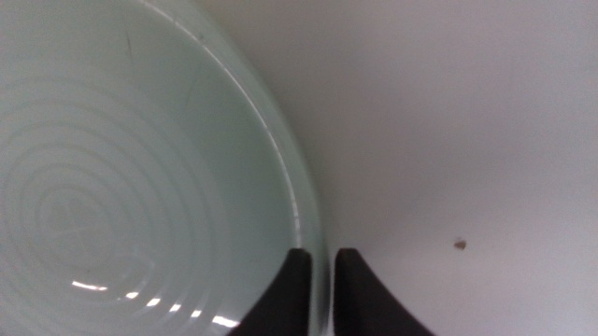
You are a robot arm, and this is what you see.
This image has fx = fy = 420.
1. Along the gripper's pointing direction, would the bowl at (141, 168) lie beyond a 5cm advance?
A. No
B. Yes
A. No
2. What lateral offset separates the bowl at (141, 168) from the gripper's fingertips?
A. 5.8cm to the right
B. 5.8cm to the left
B. 5.8cm to the left
